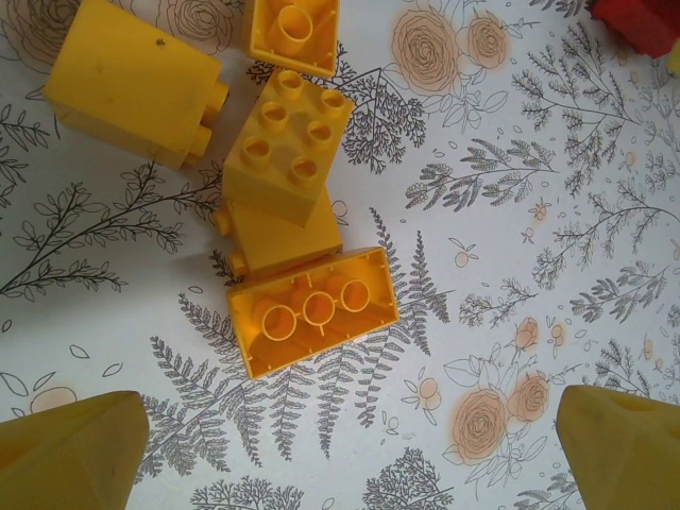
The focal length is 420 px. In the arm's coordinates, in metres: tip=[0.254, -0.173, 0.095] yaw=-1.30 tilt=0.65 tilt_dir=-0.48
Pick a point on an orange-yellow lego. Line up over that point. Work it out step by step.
Orange-yellow lego: pixel (291, 316)
Going straight down, the gripper lands at: (273, 354)
Gap right in the image ≈ 0.008 m
Gap up in the image ≈ 0.013 m
Image right, in the arm's axes = (cos(yaw), sin(yaw)) = (cos(-1.30), sin(-1.30)) = (0.267, -0.964)
Image up, in the arm's axes = (-sin(yaw), cos(yaw)) = (0.964, 0.267)
Move = gap right × image right + gap up × image up = 0.008 × (0.267, -0.964) + 0.013 × (0.964, 0.267) = (0.015, -0.004) m
Target = tip + move = (0.254, -0.173) + (0.015, -0.004) = (0.269, -0.177) m
Length of the move = √(0.015² + (-0.004)²) = 0.016 m
Lined up before moving (within 0.02 m)? 0.016 < 0.02, so yes
